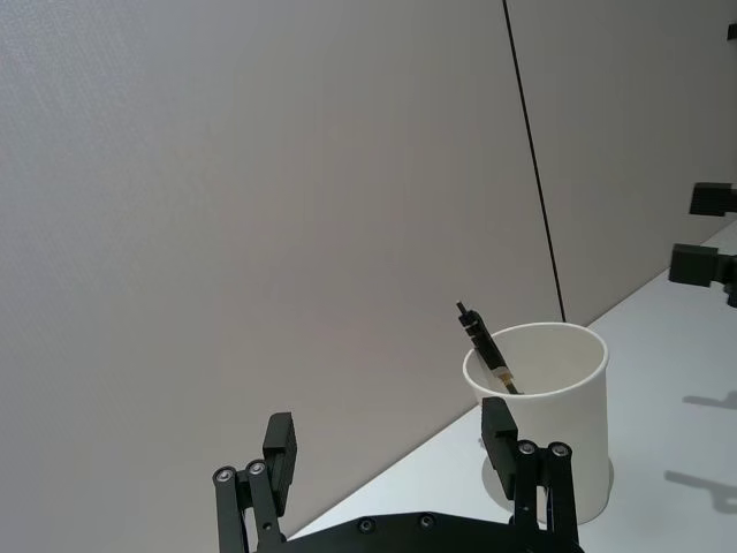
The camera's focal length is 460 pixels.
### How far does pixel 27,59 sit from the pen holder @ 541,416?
34 cm

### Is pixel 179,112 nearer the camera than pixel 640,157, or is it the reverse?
pixel 179,112

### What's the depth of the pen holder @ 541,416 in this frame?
25 cm

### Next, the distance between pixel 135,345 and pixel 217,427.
8 cm

